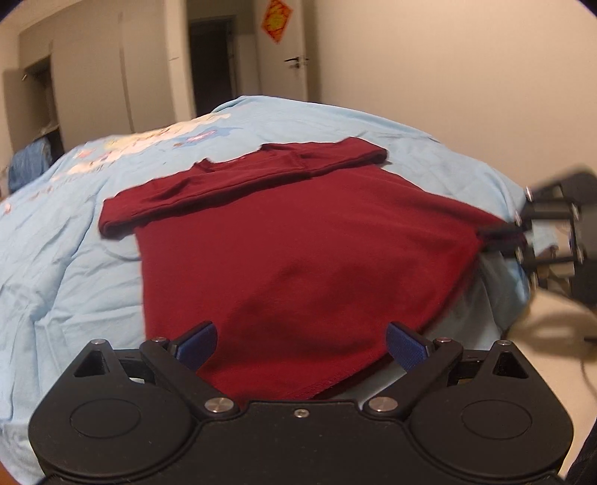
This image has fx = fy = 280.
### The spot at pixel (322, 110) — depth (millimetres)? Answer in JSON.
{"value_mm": 960}

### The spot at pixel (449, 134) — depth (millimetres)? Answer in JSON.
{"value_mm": 1511}

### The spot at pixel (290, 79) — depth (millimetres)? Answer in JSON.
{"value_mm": 2313}

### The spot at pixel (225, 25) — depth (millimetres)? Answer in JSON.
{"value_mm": 3276}

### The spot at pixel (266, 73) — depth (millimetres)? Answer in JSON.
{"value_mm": 2650}

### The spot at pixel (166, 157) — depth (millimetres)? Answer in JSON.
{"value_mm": 709}

